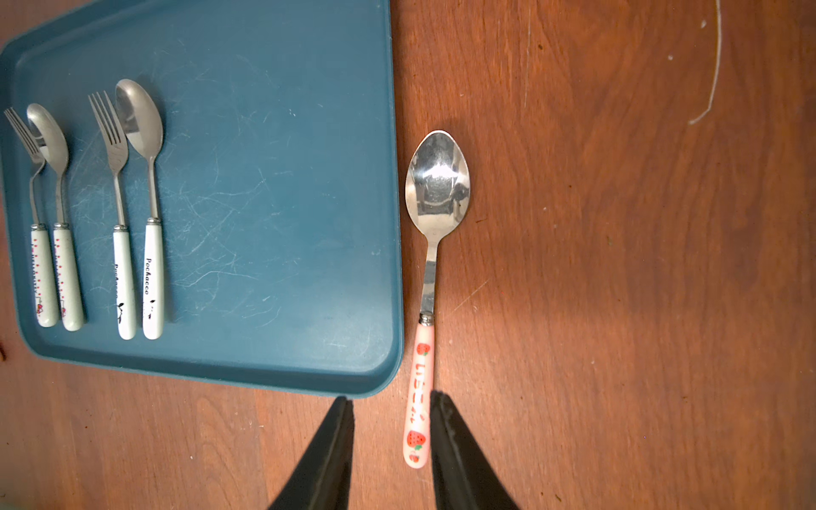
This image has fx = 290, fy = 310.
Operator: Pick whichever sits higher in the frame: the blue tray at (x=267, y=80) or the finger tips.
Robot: the blue tray at (x=267, y=80)
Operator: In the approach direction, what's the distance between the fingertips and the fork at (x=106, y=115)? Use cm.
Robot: 17.9 centimeters
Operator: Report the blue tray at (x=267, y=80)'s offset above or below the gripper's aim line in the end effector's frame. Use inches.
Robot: up by 3.8 inches
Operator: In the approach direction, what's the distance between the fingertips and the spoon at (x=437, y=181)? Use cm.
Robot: 8.2 centimeters
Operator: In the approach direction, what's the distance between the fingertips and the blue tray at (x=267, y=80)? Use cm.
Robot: 14.7 centimeters
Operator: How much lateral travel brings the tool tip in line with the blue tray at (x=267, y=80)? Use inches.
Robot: left by 3.3 inches
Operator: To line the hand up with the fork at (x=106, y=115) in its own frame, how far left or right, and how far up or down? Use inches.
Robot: left by 9.0 inches and up by 3.0 inches
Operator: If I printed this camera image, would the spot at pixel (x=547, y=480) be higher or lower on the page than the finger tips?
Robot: lower
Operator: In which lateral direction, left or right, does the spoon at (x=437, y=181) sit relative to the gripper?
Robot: right
